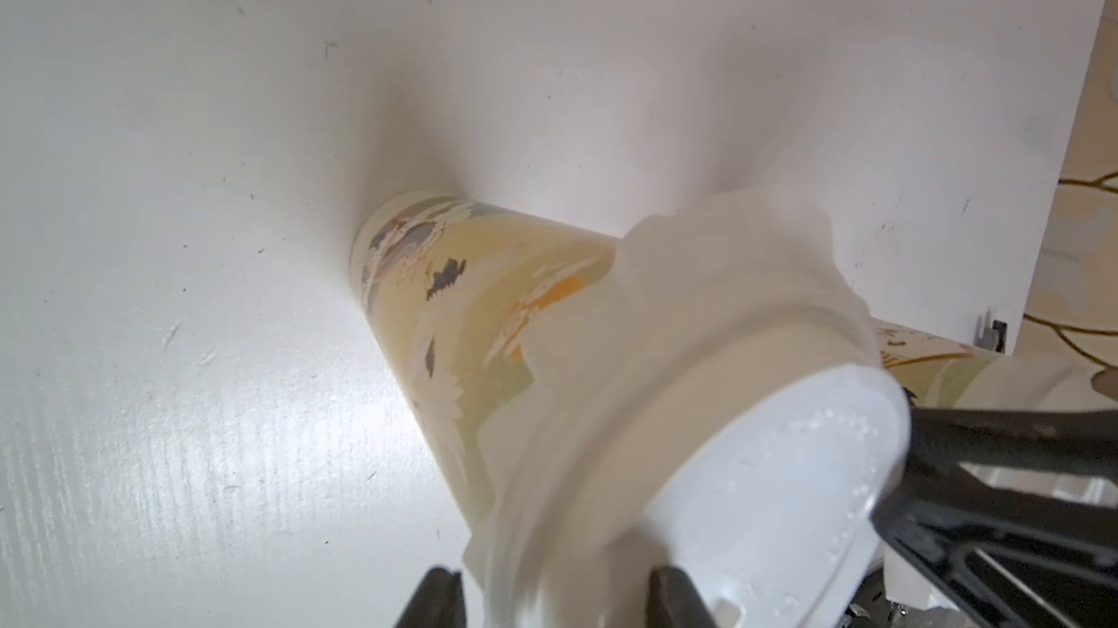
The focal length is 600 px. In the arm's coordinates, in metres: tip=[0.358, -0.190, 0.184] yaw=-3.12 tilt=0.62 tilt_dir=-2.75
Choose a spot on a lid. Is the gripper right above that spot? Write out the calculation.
Lid: pixel (749, 495)
Going straight down, the gripper lands at: (557, 600)
Error right in the image ≈ 0.033 m
Error up in the image ≈ 0.010 m
Image right, in the arm's axes = (cos(yaw), sin(yaw)) = (cos(-3.12), sin(-3.12)) = (-1.000, -0.022)
Image up, in the arm's axes = (-sin(yaw), cos(yaw)) = (0.022, -1.000)
Move = error right * image right + error up * image up = 0.033 * (-1.000, -0.022) + 0.010 * (0.022, -1.000) = (-0.033, -0.011) m
New position = tip + move = (0.358, -0.190) + (-0.033, -0.011) = (0.325, -0.201) m
Distance to move = sqrt((-0.033)^2 + (-0.011)^2) = 0.035 m
Lined up (within 0.02 m)? 0.035 >= 0.02, so no
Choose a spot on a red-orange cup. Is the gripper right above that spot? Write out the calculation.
Red-orange cup: pixel (488, 321)
Going straight down, the gripper lands at: (557, 600)
Error right in the image ≈ 0.014 m (measured parallel to the ground, though from here the point appears left of the landing spot)
Error up in the image ≈ 0.027 m
Image right, in the arm's axes = (cos(yaw), sin(yaw)) = (cos(-3.12), sin(-3.12)) = (-1.000, -0.022)
Image up, in the arm's axes = (-sin(yaw), cos(yaw)) = (0.022, -1.000)
Move = error right * image right + error up * image up = 0.014 * (-1.000, -0.022) + 0.027 * (0.022, -1.000) = (-0.013, -0.027) m
New position = tip + move = (0.358, -0.190) + (-0.013, -0.027) = (0.345, -0.217) m
Distance to move = sqrt((-0.013)^2 + (-0.027)^2) = 0.030 m
Lined up (within 0.02 m)? 0.030 >= 0.02, so no
